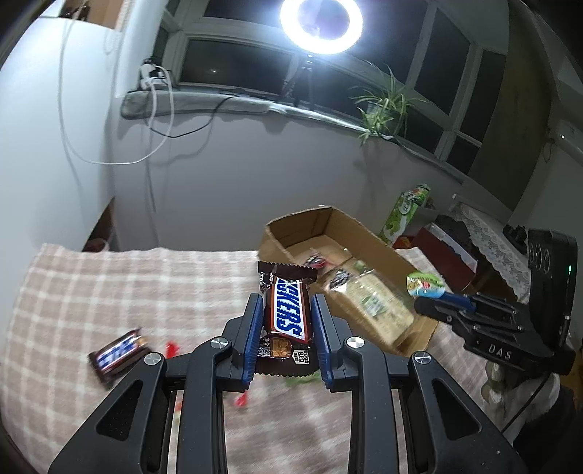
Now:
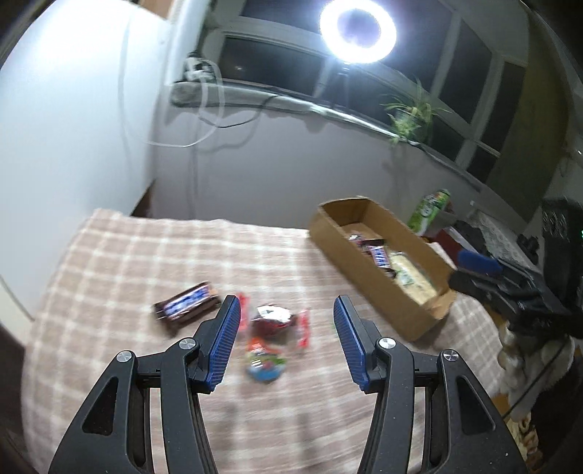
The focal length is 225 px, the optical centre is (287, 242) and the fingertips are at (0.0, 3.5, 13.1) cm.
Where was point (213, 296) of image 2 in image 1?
[142, 347]
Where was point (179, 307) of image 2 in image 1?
[110, 359]
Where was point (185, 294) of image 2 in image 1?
[116, 343]
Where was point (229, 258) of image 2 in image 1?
[165, 296]
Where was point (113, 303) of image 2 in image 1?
[56, 351]
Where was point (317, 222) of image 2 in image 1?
[265, 245]
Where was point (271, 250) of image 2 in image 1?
[213, 282]
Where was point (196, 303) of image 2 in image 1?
[125, 355]
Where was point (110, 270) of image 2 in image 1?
[53, 314]
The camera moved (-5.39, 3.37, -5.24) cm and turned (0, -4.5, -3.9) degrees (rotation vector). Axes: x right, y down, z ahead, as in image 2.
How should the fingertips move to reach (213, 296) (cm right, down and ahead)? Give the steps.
In image 1: (142, 347)
Lens distortion: too large to triangulate
Depth: about 23.2 cm
Right of the camera: about -8.1 cm
Down from the camera: about 5.9 cm
From the fingertips = (right, down, depth) - fingertips = (-8.1, 5.9, 23.2) - (0.0, 3.5, 13.1) = (-8.1, 2.4, 10.1) cm
Would closing now pinch that exact spot? no
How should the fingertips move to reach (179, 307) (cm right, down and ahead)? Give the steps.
In image 1: (110, 359)
Lens distortion: too large to triangulate
Depth: about 20.9 cm
Right of the camera: about -11.3 cm
Down from the camera: about 6.7 cm
From the fingertips = (right, down, depth) - fingertips = (-11.3, 6.7, 20.9) - (0.0, 3.5, 13.1) = (-11.3, 3.2, 7.8) cm
Would closing now pinch that exact spot? no
